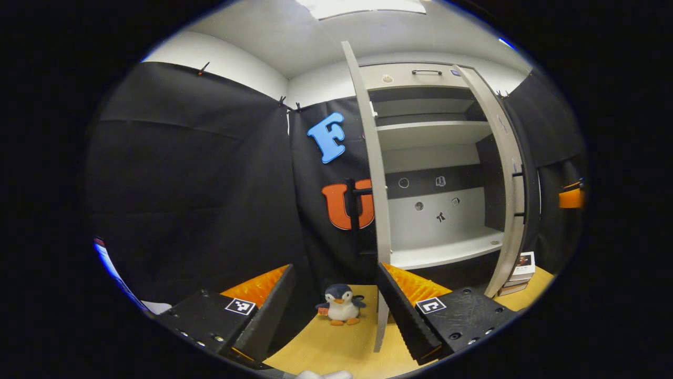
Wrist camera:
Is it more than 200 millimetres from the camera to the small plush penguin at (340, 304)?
yes
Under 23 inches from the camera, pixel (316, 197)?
no
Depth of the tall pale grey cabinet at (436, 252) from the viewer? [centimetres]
44.7 centimetres
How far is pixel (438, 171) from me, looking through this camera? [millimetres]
601 millimetres
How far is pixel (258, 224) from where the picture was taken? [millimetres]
748 millimetres
